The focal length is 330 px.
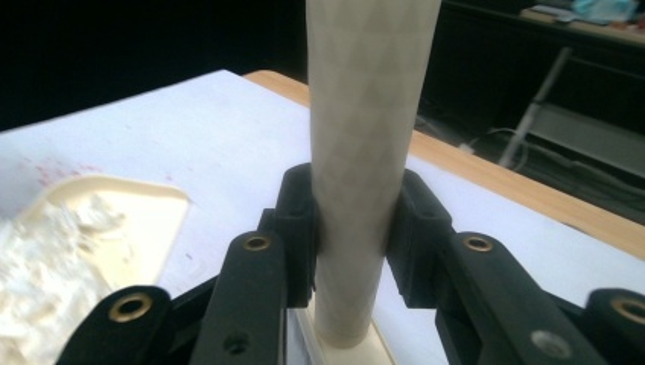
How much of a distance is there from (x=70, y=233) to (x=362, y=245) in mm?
273

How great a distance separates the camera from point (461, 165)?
0.433 metres

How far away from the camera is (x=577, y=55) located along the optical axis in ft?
3.979

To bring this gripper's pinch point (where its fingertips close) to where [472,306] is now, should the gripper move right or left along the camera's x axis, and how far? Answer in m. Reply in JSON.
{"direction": "right", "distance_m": 0.019}

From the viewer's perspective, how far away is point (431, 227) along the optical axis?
78mm

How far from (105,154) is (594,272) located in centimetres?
48.7

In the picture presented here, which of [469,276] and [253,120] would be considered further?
[253,120]

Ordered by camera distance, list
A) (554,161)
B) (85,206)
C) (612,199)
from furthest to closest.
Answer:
(554,161) > (612,199) > (85,206)

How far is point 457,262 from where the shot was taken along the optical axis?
68 millimetres

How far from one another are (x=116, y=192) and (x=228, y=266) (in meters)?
0.283

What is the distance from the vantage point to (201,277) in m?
0.246

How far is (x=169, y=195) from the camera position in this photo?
30.5 cm

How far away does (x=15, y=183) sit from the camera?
0.301 meters

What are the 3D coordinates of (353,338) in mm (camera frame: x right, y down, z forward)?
(14, 67, 142)

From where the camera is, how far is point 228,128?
412 millimetres

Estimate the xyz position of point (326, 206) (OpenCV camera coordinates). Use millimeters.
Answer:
(1, 6, 87)

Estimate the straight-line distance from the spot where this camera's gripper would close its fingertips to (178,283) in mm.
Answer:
183

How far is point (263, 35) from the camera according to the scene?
50.61 inches

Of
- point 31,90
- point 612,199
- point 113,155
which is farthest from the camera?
point 612,199

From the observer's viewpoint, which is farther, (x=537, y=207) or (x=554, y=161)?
(x=554, y=161)

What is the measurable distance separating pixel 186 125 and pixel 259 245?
377 millimetres

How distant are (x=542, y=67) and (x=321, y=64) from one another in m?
1.572

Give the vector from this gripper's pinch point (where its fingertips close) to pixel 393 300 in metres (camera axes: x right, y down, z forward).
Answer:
(0.045, 0.080, 0.136)

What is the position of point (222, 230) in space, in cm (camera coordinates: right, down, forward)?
(-8.5, 4.0, 28.4)

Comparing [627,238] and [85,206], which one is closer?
[85,206]

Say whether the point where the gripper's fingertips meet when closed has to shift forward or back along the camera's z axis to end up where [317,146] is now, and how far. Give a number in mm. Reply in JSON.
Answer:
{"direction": "back", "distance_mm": 33}
